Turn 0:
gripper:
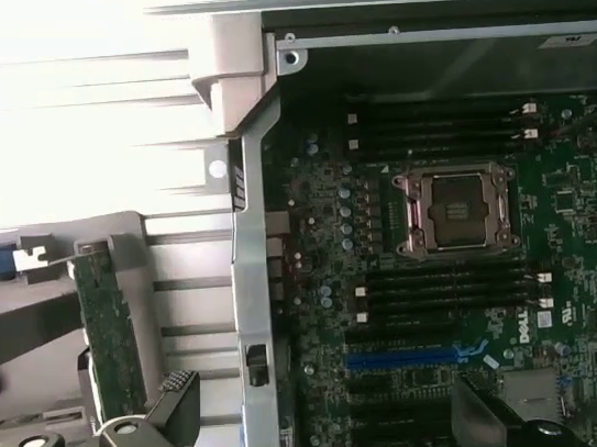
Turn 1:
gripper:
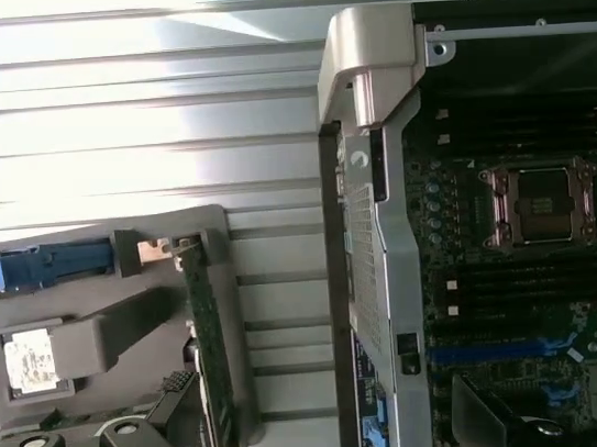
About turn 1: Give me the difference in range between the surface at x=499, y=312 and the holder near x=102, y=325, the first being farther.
12.3 cm
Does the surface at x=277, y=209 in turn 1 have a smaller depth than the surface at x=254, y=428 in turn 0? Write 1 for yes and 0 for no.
0
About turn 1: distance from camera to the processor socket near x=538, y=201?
35.5 cm
